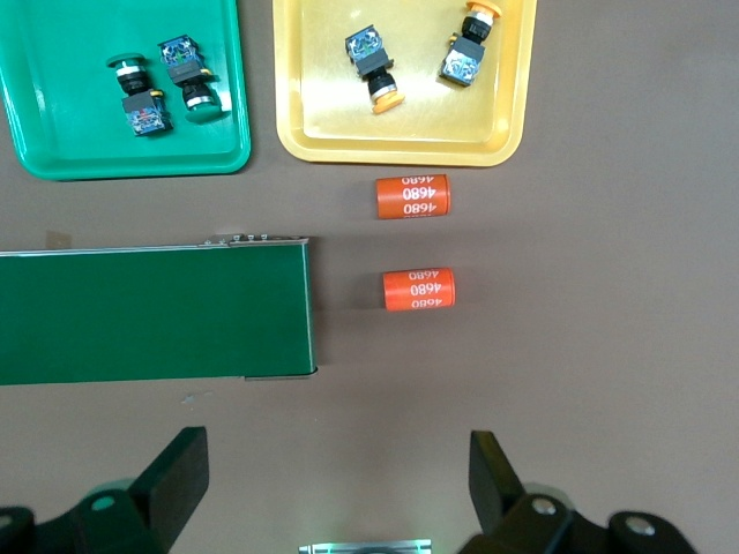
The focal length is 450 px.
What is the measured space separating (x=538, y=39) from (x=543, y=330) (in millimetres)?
343

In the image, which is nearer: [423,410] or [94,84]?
[94,84]

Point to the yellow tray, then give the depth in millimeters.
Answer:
(404,128), 505 millimeters

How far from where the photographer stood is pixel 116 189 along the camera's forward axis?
0.52 metres

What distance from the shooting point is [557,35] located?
48.1 cm

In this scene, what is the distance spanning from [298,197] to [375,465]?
384 millimetres

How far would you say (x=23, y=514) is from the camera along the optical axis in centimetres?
10.0

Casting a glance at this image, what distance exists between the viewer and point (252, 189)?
0.52 metres

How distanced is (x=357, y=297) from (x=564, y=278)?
0.26m

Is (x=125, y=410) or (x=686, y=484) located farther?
(x=686, y=484)

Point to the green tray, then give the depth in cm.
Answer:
(69, 162), 50.0 cm

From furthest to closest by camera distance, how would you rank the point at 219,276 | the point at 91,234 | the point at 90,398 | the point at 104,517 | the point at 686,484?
the point at 686,484 > the point at 90,398 > the point at 91,234 > the point at 219,276 > the point at 104,517

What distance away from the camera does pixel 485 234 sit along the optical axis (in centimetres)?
54.2

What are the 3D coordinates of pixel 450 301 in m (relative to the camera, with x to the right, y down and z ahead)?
(0.092, 0.027, 0.526)

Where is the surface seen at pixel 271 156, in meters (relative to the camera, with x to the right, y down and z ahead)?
(-0.115, -0.140, 0.510)

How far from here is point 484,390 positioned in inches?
23.61

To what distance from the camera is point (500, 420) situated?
61.3cm

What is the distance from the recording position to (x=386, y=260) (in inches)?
21.57

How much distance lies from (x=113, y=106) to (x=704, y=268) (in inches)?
28.82
